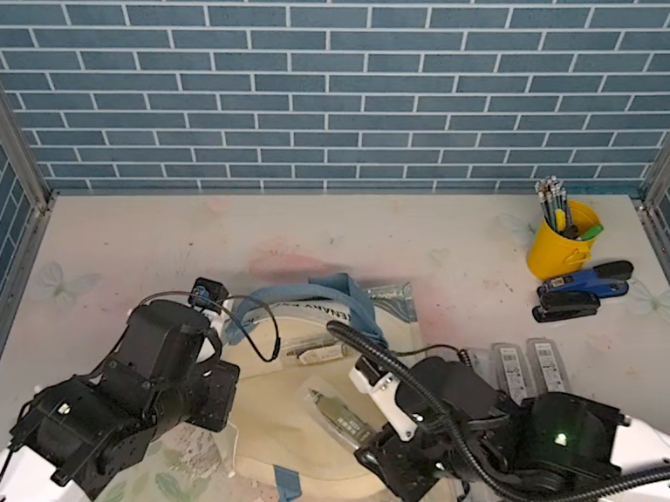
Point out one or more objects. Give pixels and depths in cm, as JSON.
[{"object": "yellow pen holder cup", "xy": [552, 255], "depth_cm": 104.6}, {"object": "black stapler", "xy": [554, 305], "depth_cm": 104.8}, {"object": "blue stapler", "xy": [611, 278], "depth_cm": 107.2}]
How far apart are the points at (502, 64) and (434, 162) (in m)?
0.239
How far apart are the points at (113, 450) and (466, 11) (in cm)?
81.8
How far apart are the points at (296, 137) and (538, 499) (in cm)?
83.5
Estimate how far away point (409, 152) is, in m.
1.212
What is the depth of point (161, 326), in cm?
52.9
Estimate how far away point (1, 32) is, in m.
1.021
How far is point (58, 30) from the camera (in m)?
1.018
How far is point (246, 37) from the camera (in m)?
1.027
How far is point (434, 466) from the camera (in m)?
0.605
